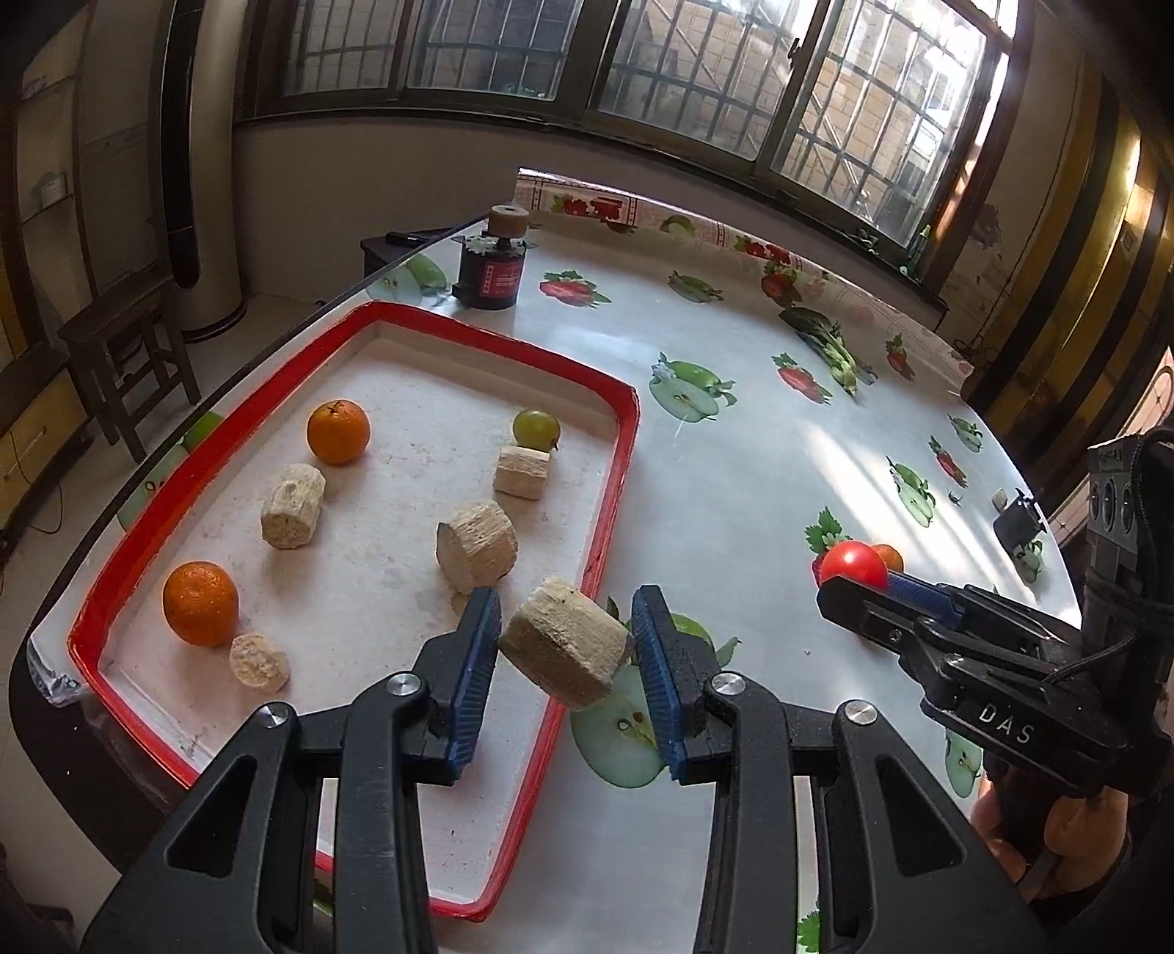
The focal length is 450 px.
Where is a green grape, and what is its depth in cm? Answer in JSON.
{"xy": [536, 428], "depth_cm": 25.4}
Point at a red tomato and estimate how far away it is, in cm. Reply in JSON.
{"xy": [853, 561], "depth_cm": 15.3}
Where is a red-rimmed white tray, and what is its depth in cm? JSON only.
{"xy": [352, 604], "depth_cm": 18.0}
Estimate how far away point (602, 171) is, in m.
1.140
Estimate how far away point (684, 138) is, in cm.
107.7
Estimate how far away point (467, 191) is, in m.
1.253
